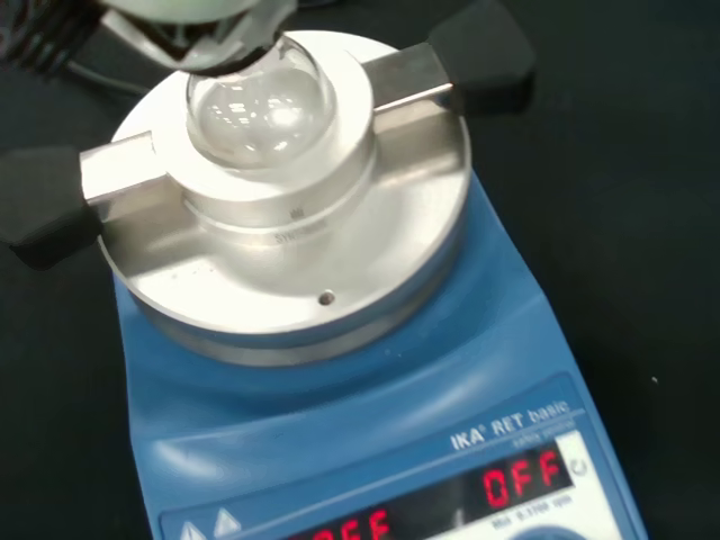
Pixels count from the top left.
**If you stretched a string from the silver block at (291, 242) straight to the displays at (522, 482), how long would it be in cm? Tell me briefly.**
Around 11.5 centimetres.

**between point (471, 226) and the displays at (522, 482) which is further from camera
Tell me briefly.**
point (471, 226)

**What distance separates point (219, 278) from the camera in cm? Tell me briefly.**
I'd estimate 24.1 centimetres.

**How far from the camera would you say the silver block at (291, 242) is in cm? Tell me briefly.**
Roughly 24.0 centimetres.

